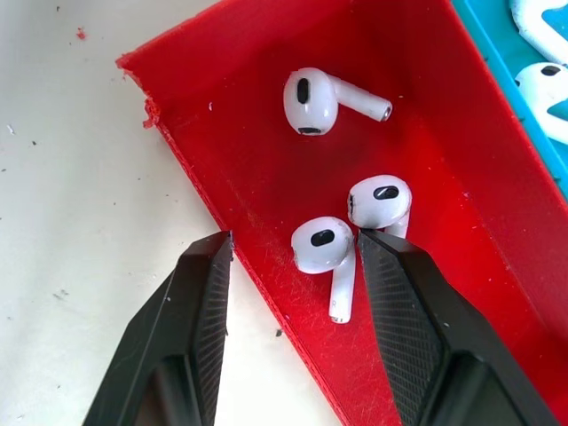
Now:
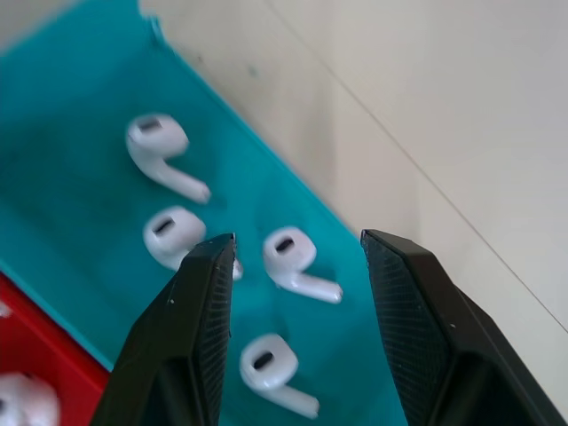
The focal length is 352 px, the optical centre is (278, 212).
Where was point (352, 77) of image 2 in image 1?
out of view
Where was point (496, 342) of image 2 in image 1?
on the gripper
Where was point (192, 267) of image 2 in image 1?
on the gripper
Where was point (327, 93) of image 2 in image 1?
out of view
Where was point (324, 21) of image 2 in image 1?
out of view
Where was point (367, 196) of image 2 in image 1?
out of view
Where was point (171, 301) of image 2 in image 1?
on the gripper
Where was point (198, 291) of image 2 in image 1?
on the gripper
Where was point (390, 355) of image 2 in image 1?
on the gripper
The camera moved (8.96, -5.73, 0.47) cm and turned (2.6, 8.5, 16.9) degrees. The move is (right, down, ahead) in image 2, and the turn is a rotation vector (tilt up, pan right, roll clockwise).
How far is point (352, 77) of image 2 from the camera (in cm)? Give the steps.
Match in image 1: out of view, so can't triangulate
Estimated depth ≈ 18.6 cm
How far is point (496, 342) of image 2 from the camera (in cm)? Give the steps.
Match in image 1: it moves with the camera, so can't triangulate
Estimated depth ≈ 6.0 cm
